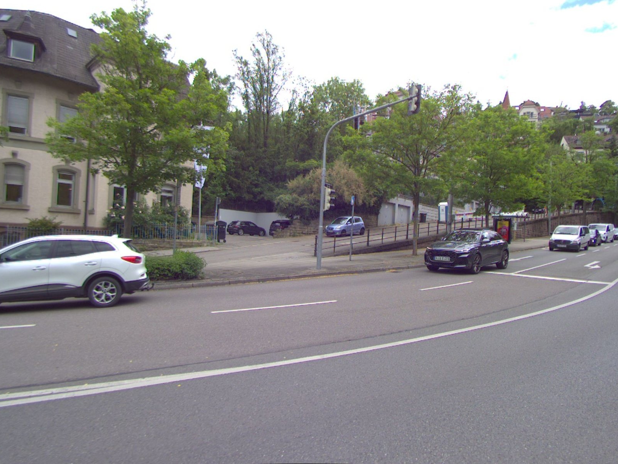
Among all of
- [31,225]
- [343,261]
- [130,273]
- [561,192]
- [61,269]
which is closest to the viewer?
[61,269]

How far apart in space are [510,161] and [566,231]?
718 centimetres

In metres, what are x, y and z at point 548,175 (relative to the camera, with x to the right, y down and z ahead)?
(29.08, -6.54, 46.28)

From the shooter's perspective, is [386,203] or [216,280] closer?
[216,280]

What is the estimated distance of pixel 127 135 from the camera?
13.8 metres

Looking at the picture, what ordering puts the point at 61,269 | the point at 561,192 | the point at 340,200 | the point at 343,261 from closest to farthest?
the point at 61,269
the point at 343,261
the point at 340,200
the point at 561,192

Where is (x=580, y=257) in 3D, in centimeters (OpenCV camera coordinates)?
(1502, 135, 2107)

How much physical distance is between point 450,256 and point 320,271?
5.09m

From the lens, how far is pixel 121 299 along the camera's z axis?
340 inches

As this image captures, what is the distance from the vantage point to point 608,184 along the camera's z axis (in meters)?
60.1

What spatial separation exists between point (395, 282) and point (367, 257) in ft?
21.0

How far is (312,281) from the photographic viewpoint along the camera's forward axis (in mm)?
12194

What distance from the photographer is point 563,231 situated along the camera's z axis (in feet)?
93.4

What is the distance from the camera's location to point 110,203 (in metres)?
22.3

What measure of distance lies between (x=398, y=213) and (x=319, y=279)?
3005cm

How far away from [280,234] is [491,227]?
1988cm

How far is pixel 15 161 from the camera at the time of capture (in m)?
20.7

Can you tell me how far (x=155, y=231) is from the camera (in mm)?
22713

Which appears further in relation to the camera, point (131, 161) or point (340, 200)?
point (340, 200)

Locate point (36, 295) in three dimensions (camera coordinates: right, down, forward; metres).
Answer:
(-5.70, 1.28, 7.93)

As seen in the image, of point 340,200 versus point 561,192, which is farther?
point 561,192

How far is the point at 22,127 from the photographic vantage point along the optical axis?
83.1 ft

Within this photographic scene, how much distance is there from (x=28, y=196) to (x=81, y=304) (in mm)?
16035
